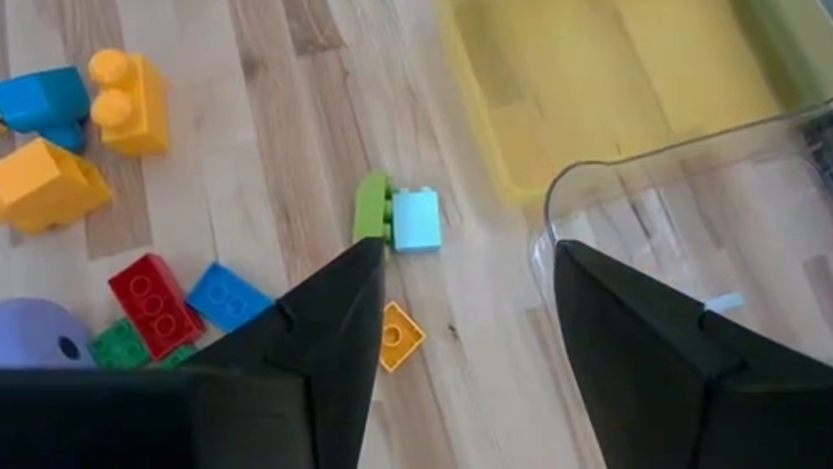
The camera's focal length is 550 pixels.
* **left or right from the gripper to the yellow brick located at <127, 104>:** Left.
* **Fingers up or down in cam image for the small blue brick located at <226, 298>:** Down.
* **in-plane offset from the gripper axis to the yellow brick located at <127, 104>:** 210 mm to the left, then 35 mm down.
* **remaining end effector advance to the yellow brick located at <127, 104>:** 266 mm.
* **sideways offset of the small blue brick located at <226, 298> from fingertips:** 142 mm to the left.
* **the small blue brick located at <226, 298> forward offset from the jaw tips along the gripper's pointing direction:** 218 mm.
